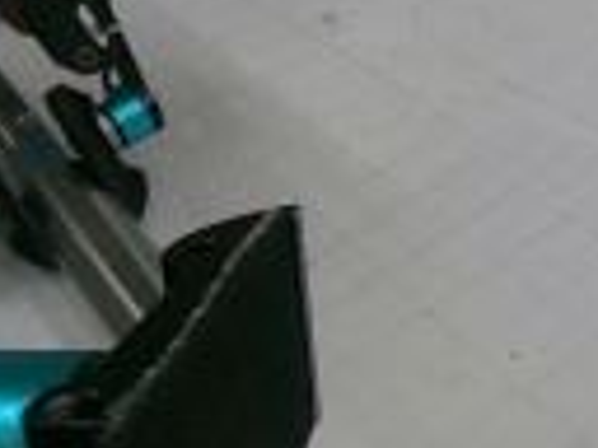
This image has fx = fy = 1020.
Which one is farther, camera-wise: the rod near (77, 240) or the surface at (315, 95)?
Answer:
the surface at (315, 95)
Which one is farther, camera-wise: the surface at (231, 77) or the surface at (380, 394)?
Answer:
the surface at (231, 77)
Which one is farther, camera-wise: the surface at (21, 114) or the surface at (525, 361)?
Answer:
the surface at (21, 114)
